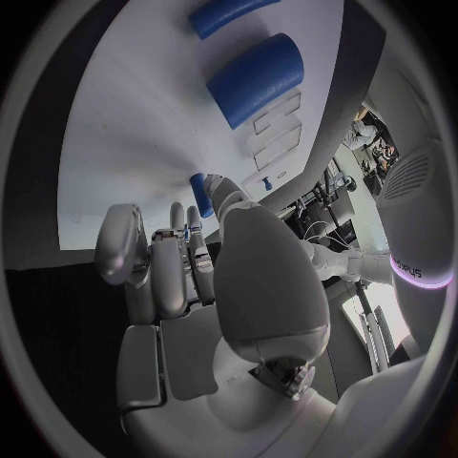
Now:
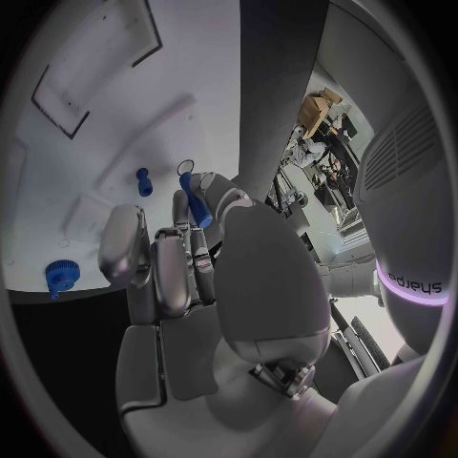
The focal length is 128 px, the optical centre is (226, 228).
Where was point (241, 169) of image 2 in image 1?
[304, 168]
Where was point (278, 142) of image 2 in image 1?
[330, 150]
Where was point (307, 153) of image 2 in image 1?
[358, 135]
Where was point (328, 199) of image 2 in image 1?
[377, 189]
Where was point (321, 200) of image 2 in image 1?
[369, 188]
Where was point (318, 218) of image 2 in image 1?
[364, 206]
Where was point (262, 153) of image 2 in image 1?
[319, 158]
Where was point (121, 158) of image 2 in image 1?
[260, 171]
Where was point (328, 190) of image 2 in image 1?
[378, 179]
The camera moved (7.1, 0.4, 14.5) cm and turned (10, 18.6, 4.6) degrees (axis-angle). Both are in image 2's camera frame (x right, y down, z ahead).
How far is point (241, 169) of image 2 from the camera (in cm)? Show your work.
In image 1: (304, 168)
Lens distortion: too large to triangulate
Depth ~ 24.4 cm
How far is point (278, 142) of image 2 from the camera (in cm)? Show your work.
In image 1: (330, 150)
Lens distortion: too large to triangulate
Depth ~ 24.2 cm
